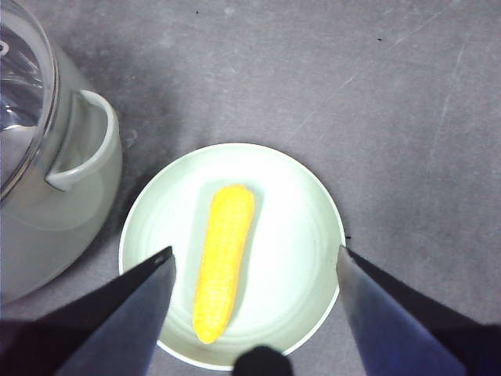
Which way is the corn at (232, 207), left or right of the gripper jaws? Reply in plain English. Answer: With the gripper as reference, the corn sits to the left.
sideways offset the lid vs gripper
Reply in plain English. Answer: The lateral shift required before the jaws line up with the lid is 19.8 centimetres left.
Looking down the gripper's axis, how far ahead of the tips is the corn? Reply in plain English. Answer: In the gripper's forward direction, the gap from the tips to the corn measures 17.0 centimetres.
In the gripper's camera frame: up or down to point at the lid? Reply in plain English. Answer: To face the lid head-on, the arm should shift in its camera frame up.
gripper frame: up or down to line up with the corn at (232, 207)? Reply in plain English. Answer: In gripper coordinates, the vertical direction toward the corn at (232, 207) is down.
